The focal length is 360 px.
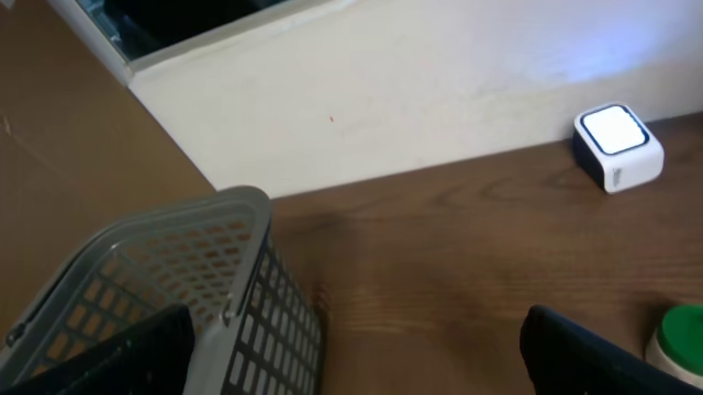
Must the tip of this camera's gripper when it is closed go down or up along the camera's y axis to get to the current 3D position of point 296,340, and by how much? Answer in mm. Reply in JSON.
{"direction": "down", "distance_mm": 140}

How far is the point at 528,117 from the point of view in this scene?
652 millimetres

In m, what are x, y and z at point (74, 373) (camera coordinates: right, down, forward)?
(-0.048, 0.030, 0.060)

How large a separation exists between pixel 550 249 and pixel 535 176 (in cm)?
15.9

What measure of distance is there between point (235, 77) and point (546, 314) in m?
0.665

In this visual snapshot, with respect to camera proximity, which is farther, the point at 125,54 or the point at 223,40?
the point at 125,54

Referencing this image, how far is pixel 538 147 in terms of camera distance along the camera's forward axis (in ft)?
2.241

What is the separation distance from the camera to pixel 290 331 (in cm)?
42.3

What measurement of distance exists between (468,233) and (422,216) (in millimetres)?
92

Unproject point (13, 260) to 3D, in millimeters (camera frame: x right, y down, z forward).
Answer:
(-441, 81, 457)

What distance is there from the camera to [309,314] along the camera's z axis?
49.1 cm

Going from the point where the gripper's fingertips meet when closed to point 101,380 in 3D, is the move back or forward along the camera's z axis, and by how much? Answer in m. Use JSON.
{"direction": "back", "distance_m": 0.031}

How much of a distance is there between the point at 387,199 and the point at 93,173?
51.7 cm

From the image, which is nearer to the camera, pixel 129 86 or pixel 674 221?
pixel 674 221

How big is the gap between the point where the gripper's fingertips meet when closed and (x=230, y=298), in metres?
0.250

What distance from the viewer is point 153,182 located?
685 millimetres

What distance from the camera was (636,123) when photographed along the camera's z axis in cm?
55.1

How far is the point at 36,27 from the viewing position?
0.542 m

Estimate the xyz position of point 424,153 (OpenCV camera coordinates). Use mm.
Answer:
(142, -91, 726)

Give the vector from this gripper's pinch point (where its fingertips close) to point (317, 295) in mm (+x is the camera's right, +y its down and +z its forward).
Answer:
(-63, 136, 526)

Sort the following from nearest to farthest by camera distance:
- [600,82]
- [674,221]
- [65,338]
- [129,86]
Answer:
1. [65,338]
2. [674,221]
3. [600,82]
4. [129,86]

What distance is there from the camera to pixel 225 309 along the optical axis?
306mm

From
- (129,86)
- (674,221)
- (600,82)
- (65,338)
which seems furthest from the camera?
(129,86)

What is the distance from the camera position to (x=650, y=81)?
23.19 inches

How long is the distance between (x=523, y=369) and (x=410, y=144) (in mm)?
432

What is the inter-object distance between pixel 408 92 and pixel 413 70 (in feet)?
0.137

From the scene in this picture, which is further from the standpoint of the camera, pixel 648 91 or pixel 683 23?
pixel 648 91
